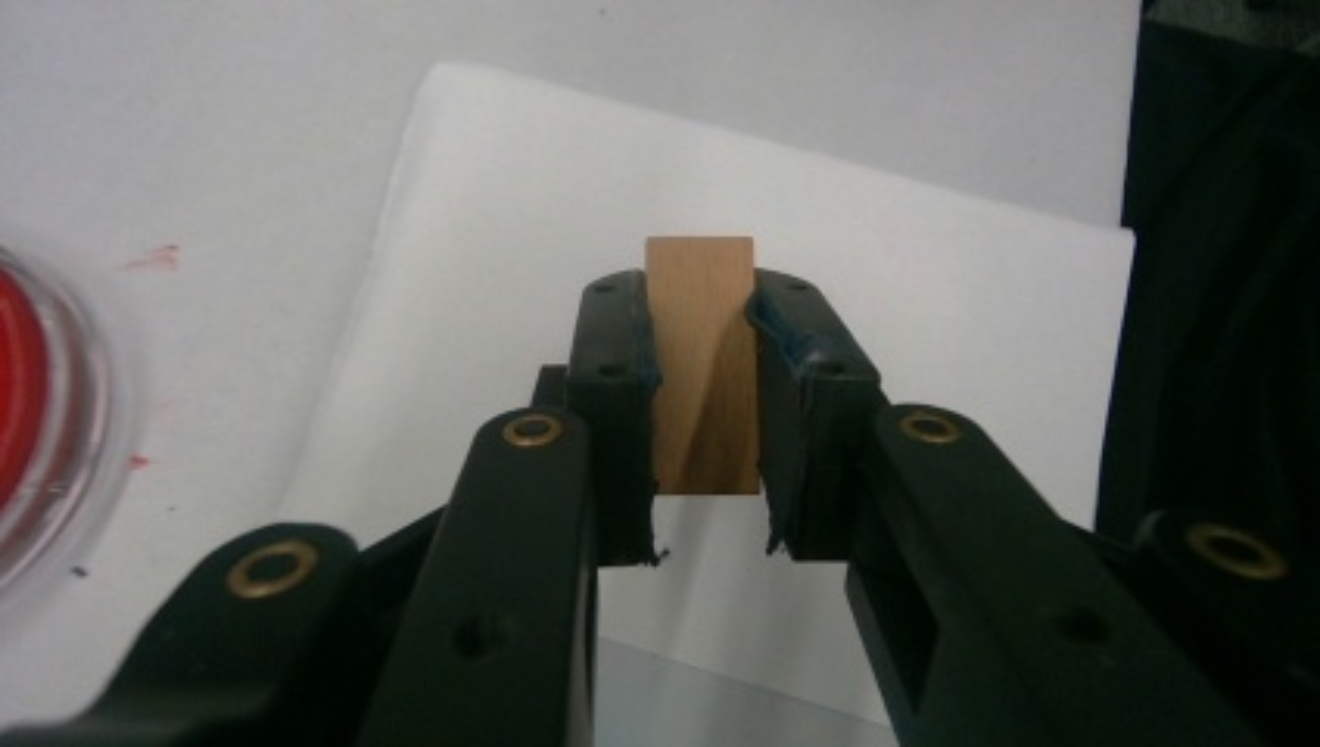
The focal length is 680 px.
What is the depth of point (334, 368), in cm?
13.6
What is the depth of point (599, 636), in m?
0.12
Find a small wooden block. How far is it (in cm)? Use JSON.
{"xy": [705, 362], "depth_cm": 10.3}
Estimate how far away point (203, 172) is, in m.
0.15
